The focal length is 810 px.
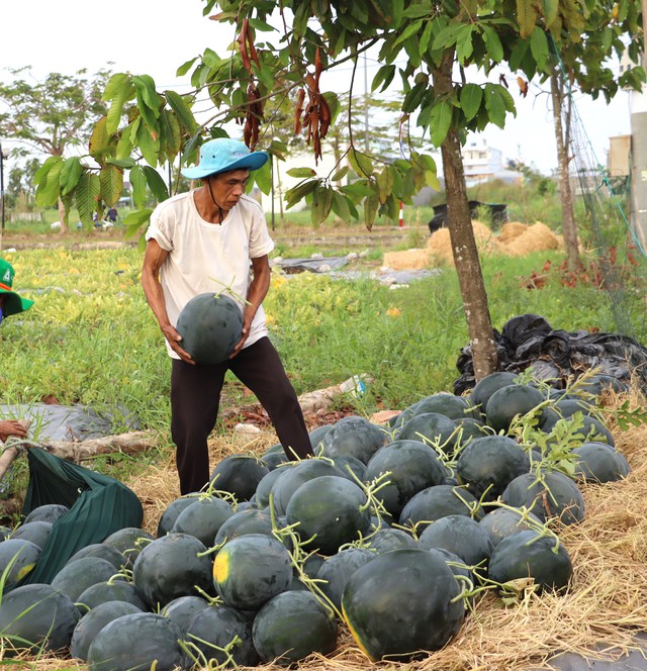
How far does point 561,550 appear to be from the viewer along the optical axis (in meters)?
2.37

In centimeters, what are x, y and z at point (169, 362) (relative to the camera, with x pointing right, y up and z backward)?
(-124, -21, -653)

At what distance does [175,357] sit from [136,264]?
11.2 metres

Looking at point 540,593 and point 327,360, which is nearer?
point 540,593

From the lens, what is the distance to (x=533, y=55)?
340cm

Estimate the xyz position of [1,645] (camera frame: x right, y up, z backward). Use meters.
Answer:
(-0.88, -0.85, -2.22)

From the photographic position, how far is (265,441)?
4.67 metres

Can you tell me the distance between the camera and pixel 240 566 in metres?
2.18

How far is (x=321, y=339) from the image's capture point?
7.35 meters

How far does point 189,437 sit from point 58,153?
26.1 meters

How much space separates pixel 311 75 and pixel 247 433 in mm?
2279

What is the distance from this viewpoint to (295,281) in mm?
10914

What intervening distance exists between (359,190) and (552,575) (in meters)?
2.34

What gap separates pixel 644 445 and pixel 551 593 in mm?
1642

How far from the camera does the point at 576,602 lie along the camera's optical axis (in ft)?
7.30

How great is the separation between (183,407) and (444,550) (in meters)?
1.60

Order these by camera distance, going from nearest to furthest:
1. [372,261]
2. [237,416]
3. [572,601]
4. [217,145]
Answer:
[572,601] → [217,145] → [237,416] → [372,261]

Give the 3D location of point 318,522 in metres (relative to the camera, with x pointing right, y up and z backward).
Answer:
(-0.01, -0.55, -2.38)

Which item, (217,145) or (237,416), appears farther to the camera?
(237,416)

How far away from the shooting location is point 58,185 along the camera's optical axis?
11.5 ft

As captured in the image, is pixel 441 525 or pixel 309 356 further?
pixel 309 356

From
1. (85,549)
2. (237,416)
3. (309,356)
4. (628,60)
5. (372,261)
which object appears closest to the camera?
(85,549)

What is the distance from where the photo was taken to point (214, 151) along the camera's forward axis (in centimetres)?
339
